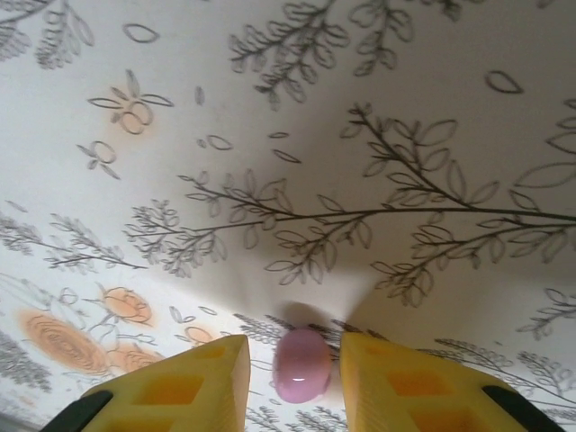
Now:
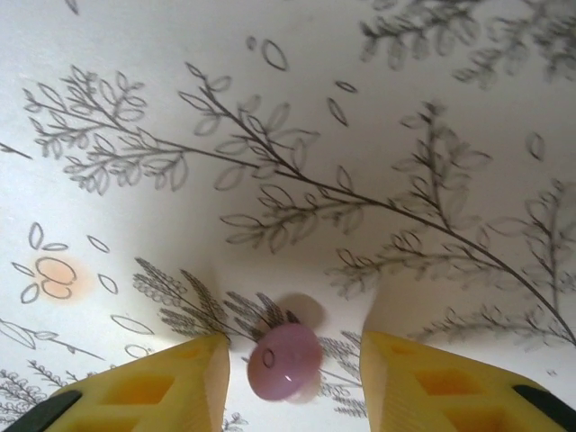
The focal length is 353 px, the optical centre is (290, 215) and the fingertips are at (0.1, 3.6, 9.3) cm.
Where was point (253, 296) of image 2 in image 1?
[331, 324]
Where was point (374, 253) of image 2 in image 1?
[408, 256]
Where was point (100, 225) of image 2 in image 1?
[201, 297]
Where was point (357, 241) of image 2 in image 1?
[383, 251]
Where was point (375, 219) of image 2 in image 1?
[383, 225]
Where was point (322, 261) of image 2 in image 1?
[365, 278]
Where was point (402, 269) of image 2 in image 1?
[449, 262]
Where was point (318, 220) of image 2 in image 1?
[335, 245]
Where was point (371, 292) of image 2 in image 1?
[434, 294]
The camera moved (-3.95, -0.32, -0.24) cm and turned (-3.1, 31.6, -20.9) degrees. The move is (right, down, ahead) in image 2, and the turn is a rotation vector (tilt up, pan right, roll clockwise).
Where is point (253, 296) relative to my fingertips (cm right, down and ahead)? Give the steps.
In image 1: (331, 324)
Lens distortion: small
Corrected for the turn = (331, 324) rotated by (3.1, -31.6, 20.9) degrees = (86, 285)
Parallax in x = 86 - 253 = -167 px
Pixels from centre = 86 - 290 = -204 px
Depth = (focal length * move right - pixels from centre * move ahead) / parallax = (353 * (-3.95) - (-204) * (-0.24)) / (-167) = (-1394.35 - 48.96) / (-167) = -1443.31 / (-167) = 8.6 cm
Right of the camera = (x - centre x) * depth / focal length = (253 - 290) * 8.6 / 353 = -0.9 cm
Down from the camera = (y - centre y) * depth / focal length = (296 - 215) * 8.6 / 353 = 2.0 cm
Offset = (right, down, depth) - fingertips = (-0.9, 2.0, 8.6) - (0.1, 3.6, 9.3) = (-1.0, -1.6, -0.7) cm
Is that point where the fingertips would close? maybe
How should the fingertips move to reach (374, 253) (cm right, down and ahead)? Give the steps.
In image 1: (408, 256)
Lens distortion: small
Corrected for the turn = (408, 256) rotated by (3.1, -31.6, 20.9) degrees = (193, 239)
Parallax in x = 193 - 374 = -181 px
Pixels from centre = 193 - 290 = -97 px
Depth = (focal length * move right - pixels from centre * move ahead) / parallax = (353 * (-3.95) - (-97) * (-0.24)) / (-181) = (-1394.35 - 23.28) / (-181) = -1417.63 / (-181) = 7.8 cm
Right of the camera = (x - centre x) * depth / focal length = (374 - 290) * 7.8 / 353 = 1.9 cm
Down from the camera = (y - centre y) * depth / focal length = (253 - 215) * 7.8 / 353 = 0.8 cm
Offset = (right, down, depth) - fingertips = (1.9, 0.8, 7.8) - (0.1, 3.6, 9.3) = (1.8, -2.8, -1.5) cm
Is that point where the fingertips would close? no
